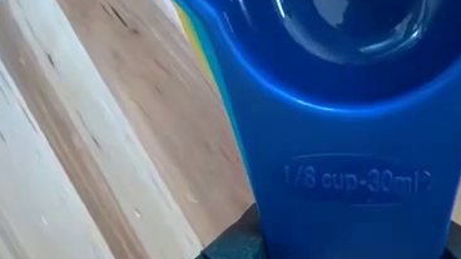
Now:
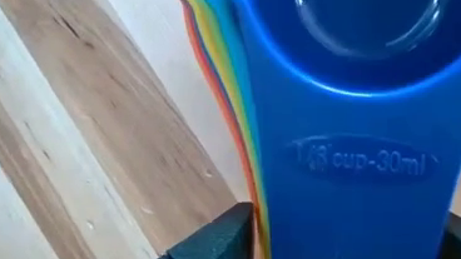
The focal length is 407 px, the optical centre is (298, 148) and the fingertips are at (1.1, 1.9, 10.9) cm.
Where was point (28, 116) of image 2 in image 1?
[79, 105]
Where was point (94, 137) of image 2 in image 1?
[141, 123]
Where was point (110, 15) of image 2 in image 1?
[155, 0]
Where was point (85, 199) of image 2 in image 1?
[133, 187]
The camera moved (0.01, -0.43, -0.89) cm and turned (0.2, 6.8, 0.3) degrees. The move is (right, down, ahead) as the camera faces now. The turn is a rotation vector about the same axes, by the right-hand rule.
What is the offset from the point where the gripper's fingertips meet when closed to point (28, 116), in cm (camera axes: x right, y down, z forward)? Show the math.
Same point in image 1: (79, 105)
Lens distortion: small, but the point shifts too little to triangulate reliably
Depth ≈ 17.6 cm
Right of the camera ≈ -11.9 cm
Down from the camera ≈ -1.4 cm
From the fingertips = (right, down, depth) - fingertips = (-11.9, -1.4, 17.6) - (1.1, 1.9, 10.9) = (-13.0, -3.3, 6.7) cm
Would closing now pinch that exact spot? no
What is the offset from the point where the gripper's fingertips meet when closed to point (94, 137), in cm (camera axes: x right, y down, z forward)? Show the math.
Same point in image 1: (141, 123)
Lens distortion: small, but the point shifts too little to triangulate reliably
Depth ≈ 17.1 cm
Right of the camera = (x - centre x) · depth / focal length = (94 - 298) · 17.1 / 407 = -8.6 cm
Down from the camera = (y - centre y) · depth / focal length = (137 - 148) · 17.1 / 407 = -0.5 cm
From the fingertips = (right, down, depth) - fingertips = (-8.6, -0.5, 17.1) - (1.1, 1.9, 10.9) = (-9.7, -2.4, 6.2) cm
Would closing now pinch that exact spot? no
